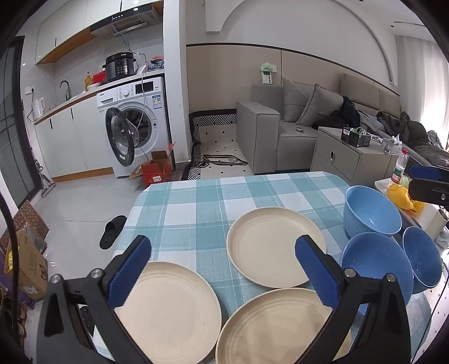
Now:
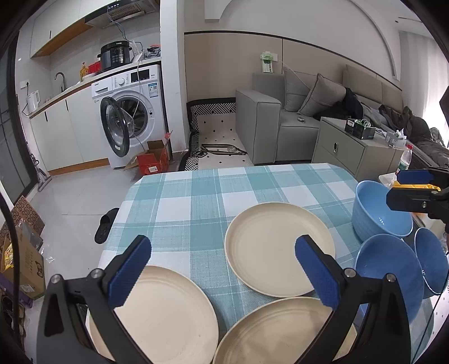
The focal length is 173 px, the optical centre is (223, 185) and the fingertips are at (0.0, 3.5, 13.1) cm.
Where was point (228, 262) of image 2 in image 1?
[230, 260]
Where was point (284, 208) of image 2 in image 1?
[280, 212]
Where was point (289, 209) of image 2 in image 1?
[285, 213]
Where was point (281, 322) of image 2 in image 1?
[278, 310]
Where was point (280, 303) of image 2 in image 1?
[277, 294]
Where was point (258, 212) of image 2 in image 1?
[256, 215]
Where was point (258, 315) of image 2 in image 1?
[257, 304]
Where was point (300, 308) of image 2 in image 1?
[297, 299]
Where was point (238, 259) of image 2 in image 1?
[239, 256]
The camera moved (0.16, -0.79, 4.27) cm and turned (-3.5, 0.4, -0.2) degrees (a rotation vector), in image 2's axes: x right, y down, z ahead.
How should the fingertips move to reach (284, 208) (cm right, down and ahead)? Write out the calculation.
In image 1: (280, 212)
Lens distortion: small
Corrected for the turn = (280, 212) rotated by (3.5, -0.4, 0.2) degrees = (278, 201)
Disparity in y = 201 - 208 = -7 px, too small to triangulate
Estimated depth: about 33.8 cm
Right of the camera: about 12.6 cm
Down from the camera: about 4.7 cm
From the fingertips = (right, down, depth) - fingertips = (12.6, 4.7, 33.8) - (0.0, 3.5, 13.1) = (12.6, 1.2, 20.7) cm
Would the fingertips close on that exact spot? no
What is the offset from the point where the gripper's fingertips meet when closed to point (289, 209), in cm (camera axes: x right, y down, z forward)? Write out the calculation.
In image 1: (285, 213)
Lens distortion: small
Corrected for the turn = (285, 213) rotated by (3.5, -0.4, 0.2) degrees = (283, 202)
Disparity in y = 202 - 209 = -7 px, too small to triangulate
Estimated depth: about 33.5 cm
Right of the camera: about 13.6 cm
Down from the camera: about 4.9 cm
From the fingertips = (right, down, depth) - fingertips = (13.6, 4.9, 33.5) - (0.0, 3.5, 13.1) = (13.6, 1.4, 20.4) cm
Would the fingertips close on that exact spot? no
